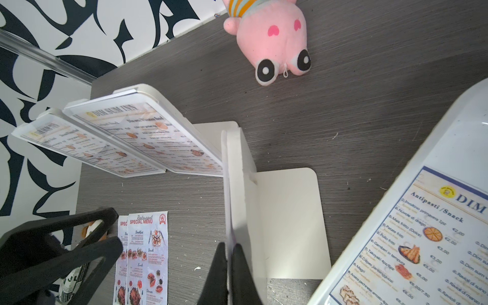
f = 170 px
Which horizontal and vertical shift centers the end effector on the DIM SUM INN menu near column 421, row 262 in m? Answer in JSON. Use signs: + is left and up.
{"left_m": -0.216, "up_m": -0.106}

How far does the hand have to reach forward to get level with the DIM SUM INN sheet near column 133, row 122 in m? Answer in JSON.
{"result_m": 0.132}

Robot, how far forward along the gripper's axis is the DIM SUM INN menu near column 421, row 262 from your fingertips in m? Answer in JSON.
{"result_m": 0.065}

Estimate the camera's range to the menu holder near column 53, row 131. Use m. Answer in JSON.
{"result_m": 0.276}

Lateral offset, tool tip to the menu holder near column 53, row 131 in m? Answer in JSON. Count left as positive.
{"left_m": 0.296}

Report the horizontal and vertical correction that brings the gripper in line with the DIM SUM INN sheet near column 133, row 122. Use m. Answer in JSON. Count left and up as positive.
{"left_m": 0.121, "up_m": 0.029}

